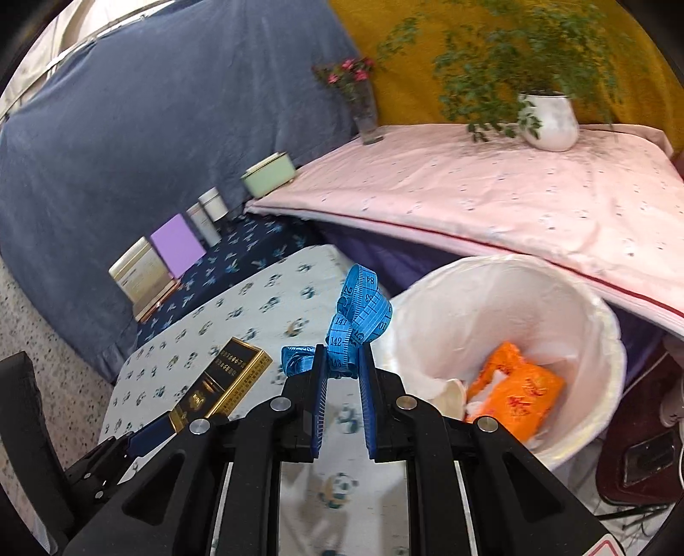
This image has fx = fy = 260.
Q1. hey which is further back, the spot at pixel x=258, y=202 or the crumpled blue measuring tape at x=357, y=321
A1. The spot at pixel x=258, y=202

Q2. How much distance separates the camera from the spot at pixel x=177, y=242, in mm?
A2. 905 millimeters

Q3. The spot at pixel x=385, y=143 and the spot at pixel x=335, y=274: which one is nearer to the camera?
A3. The spot at pixel x=335, y=274

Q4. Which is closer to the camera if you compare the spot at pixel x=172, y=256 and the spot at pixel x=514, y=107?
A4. The spot at pixel x=514, y=107

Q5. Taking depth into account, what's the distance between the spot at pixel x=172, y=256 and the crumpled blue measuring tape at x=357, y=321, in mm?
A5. 1038 millimeters

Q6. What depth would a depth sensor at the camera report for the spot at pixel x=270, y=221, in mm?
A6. 906 millimeters

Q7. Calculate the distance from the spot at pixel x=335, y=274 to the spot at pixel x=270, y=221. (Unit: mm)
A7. 574 millimeters

